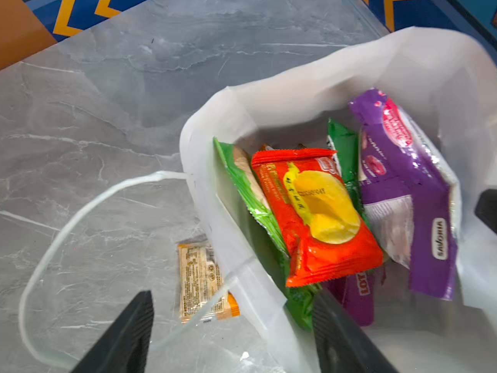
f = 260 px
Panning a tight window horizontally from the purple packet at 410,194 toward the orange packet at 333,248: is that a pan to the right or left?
left

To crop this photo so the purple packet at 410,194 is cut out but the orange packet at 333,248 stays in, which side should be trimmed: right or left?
right

